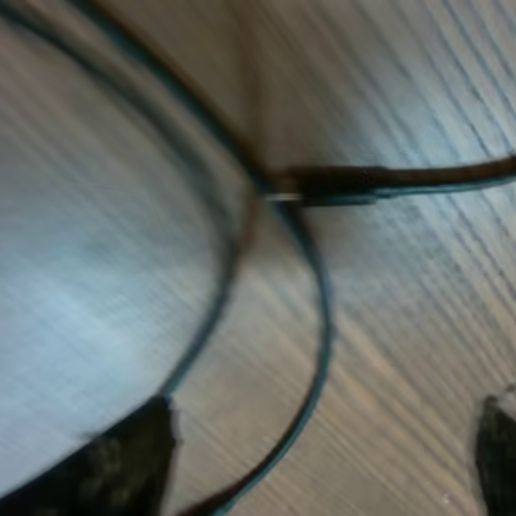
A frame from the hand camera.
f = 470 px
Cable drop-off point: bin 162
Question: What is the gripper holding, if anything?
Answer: Nothing clearly visible between its fingers

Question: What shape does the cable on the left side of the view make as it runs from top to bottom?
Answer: A curve

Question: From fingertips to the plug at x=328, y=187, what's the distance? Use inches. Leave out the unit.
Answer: 2.8

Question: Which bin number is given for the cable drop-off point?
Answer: The cable drop-off point is bin 162.

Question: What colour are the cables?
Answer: Black

